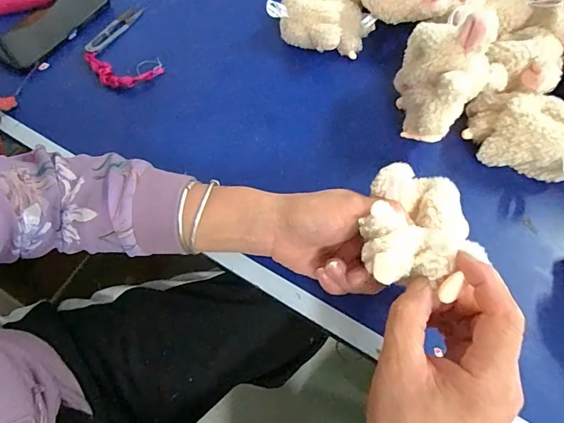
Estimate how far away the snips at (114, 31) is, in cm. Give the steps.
Edge pixels: (90, 53), (140, 9)
Real size ≈ 9.3 cm
Size in pixels = sqrt((140 - 90)^2 + (53 - 9)^2) = 67 px
Focal length ≈ 400 px
Distance = focal length * real size / size in pixels = 400 * 9.3 / 67 = 55.5 cm
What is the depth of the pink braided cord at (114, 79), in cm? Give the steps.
Edge pixels: (84, 58), (164, 72)
Real size ≈ 10.3 cm
Size in pixels = sqrt((164 - 84)^2 + (72 - 58)^2) = 81 px
Distance = focal length * real size / size in pixels = 400 * 10.3 / 81 = 50.9 cm
